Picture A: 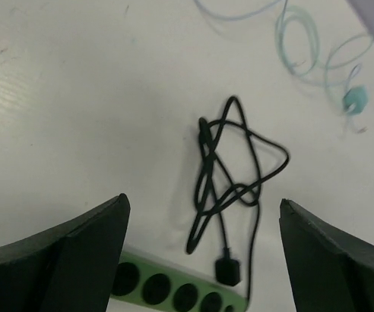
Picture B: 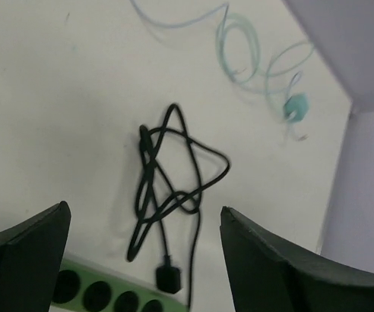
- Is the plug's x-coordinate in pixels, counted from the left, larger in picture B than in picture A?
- no
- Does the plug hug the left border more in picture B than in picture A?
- yes
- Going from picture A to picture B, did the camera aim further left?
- no
